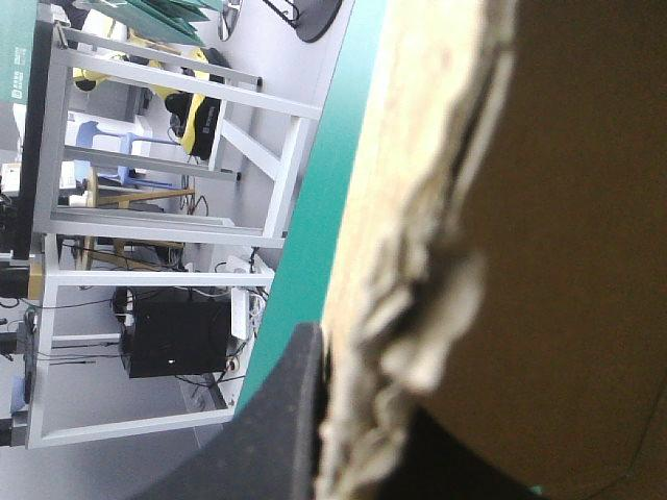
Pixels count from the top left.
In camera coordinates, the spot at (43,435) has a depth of 6.2 feet.
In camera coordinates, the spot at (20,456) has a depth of 7.4 feet.
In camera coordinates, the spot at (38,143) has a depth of 5.1 feet.
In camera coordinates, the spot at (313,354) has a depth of 0.3 feet.
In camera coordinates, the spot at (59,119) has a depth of 5.2 feet.
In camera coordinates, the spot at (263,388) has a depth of 0.3 feet.
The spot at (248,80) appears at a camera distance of 8.9 feet.
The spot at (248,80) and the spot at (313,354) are 9.1 feet apart.
